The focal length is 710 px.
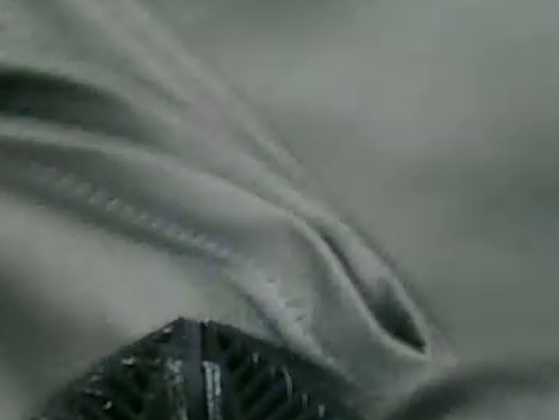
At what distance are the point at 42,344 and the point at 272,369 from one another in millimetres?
41

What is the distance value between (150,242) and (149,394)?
27 millimetres

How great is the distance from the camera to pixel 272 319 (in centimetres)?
12.4

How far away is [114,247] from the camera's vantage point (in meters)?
0.121

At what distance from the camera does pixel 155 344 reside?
0.121m

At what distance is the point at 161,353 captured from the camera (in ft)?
0.391

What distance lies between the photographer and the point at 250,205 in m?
0.119

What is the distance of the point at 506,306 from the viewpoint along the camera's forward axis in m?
0.130

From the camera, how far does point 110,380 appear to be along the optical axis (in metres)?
0.111

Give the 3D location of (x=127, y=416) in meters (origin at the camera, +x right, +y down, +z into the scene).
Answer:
(-0.023, 0.031, 0.104)

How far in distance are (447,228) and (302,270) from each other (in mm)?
27

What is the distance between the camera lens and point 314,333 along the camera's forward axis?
12.4 centimetres

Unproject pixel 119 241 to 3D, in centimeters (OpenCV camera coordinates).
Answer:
(-2.8, 0.5, 12.1)
